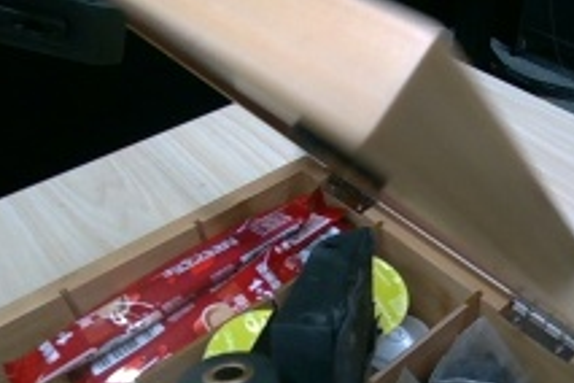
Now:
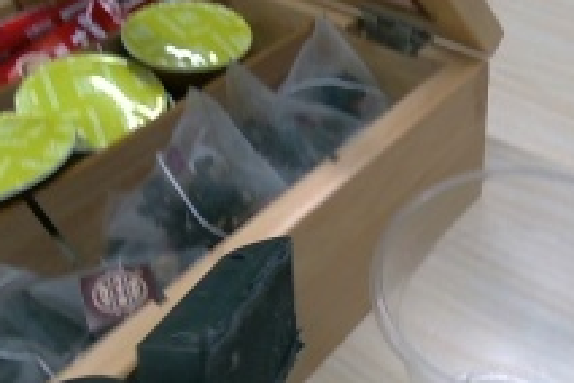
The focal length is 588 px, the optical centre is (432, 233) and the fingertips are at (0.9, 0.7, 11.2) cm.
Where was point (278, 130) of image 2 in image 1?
out of view
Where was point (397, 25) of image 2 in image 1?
[545, 320]
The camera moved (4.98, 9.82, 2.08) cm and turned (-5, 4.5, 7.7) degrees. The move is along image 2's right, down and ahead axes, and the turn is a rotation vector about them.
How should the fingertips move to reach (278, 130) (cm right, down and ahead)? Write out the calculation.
Same point in image 1: out of view, so can't triangulate
Estimated depth ≈ 21.6 cm
Right of the camera = (x - centre x) · depth / focal length = (278 - 432) · 21.6 / 588 = -5.7 cm
Down from the camera = (y - centre y) · depth / focal length = (130 - 233) · 21.6 / 588 = -3.8 cm
Offset = (right, down, depth) - fingertips = (-5.7, -3.8, 21.6) - (0.9, 0.7, 11.2) = (-6.6, -4.5, 10.4) cm
Between the fingers? no
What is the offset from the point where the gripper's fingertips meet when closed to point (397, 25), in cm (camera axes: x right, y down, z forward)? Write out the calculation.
Same point in image 1: (545, 320)
Lens distortion: small
Corrected for the turn = (545, 320) rotated by (5, -4.5, -7.7) degrees = (504, 255)
Shift in y = 255 - 25 = 230 px
Pixels from centre = 255 - 233 = 22 px
Depth = (focal length · move down - pixels from centre · move ahead) / shift = (588 · 9.82 - 22 · 2.08) / 230 = (5774.16 - 45.76) / 230 = 5728.4 / 230 = 24.9 cm
Right of the camera = (x - centre x) · depth / focal length = (397 - 432) · 24.9 / 588 = -1.5 cm
Down from the camera = (y - centre y) · depth / focal length = (25 - 233) · 24.9 / 588 = -8.8 cm
Offset = (right, down, depth) - fingertips = (-1.5, -8.8, 24.9) - (0.9, 0.7, 11.2) = (-2.4, -9.5, 13.7) cm
Between the fingers? no
